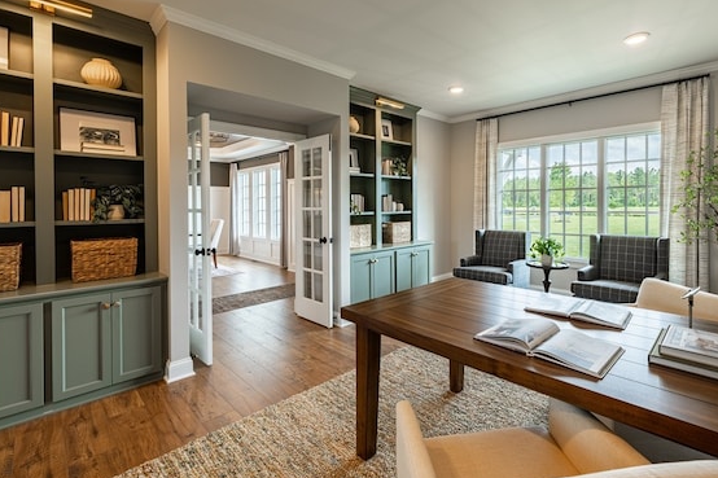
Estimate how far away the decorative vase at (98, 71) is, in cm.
251.2
